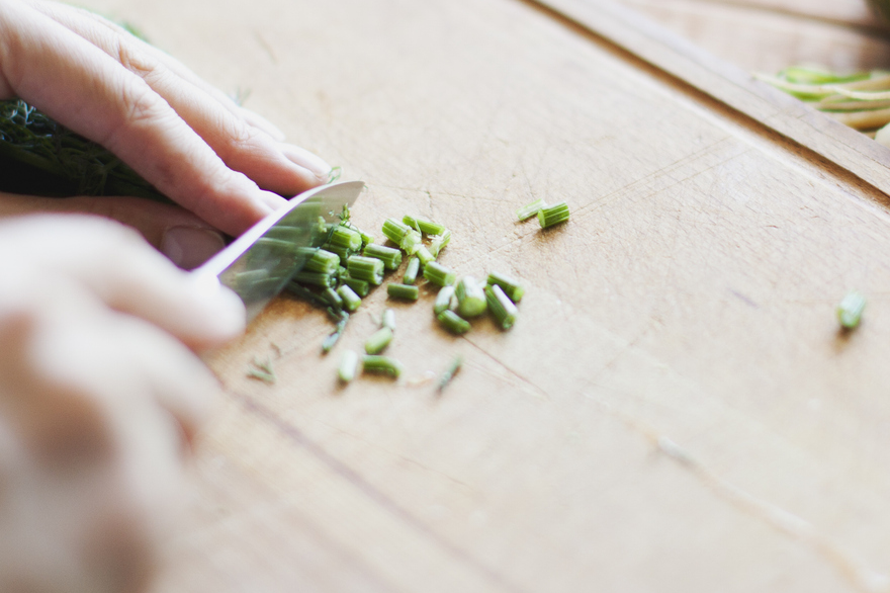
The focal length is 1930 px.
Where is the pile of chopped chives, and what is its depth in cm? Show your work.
Position in the image: (401, 281)
Opposite edges: (291, 293), (567, 219)
Apparent size = √((567 - 291)² + (293 - 219)²) = 286 px
Physical size ≈ 7.0 cm
Distance from the camera = focal length · physical size / apparent size = 1930 · 7.0 / 286 = 47.2 cm
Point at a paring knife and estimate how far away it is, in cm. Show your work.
Position in the image: (278, 247)
Opposite edges: (229, 289), (357, 182)
Apparent size = √((357 - 229)² + (289 - 182)²) = 167 px
Physical size ≈ 4.0 cm
Distance from the camera = focal length · physical size / apparent size = 1930 · 4.0 / 167 = 46.2 cm
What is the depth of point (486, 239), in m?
0.485
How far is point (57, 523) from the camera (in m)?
0.350
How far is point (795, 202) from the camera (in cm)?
48.5
